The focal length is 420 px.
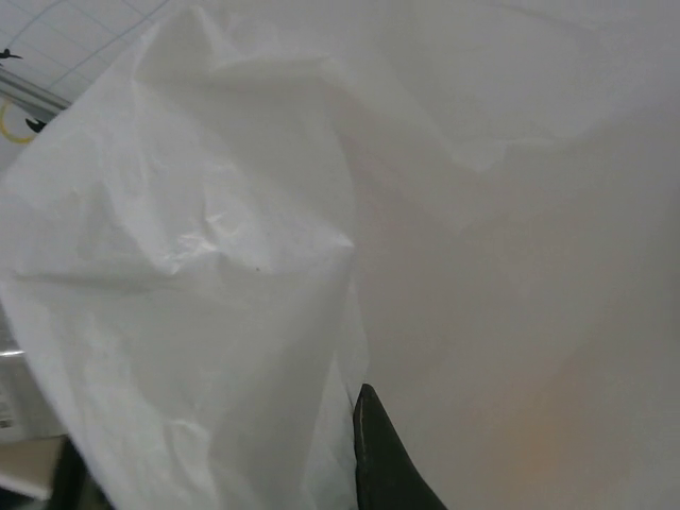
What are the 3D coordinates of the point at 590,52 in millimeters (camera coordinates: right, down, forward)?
(141, -116, 234)

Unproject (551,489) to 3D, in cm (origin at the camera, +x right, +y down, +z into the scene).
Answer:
(9.7, 10.9, 19.1)

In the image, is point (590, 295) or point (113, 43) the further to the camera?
point (113, 43)

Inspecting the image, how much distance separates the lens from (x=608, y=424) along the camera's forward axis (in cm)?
18.7

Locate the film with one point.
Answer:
(213, 244)

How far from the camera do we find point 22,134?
730 mm

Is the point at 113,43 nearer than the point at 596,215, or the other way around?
the point at 596,215

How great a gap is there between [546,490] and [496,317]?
8.3 centimetres

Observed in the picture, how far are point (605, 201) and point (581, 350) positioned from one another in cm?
7.7

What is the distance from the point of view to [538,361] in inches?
8.18

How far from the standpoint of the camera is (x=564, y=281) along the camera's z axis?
21.1 centimetres

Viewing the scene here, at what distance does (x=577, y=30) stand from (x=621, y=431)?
220mm

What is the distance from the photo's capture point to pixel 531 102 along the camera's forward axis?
24.5 cm

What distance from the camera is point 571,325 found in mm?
205

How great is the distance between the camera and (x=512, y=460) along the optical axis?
20.3 cm

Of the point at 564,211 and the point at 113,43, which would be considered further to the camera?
the point at 113,43

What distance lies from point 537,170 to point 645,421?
13.2 cm

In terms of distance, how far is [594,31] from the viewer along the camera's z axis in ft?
0.774
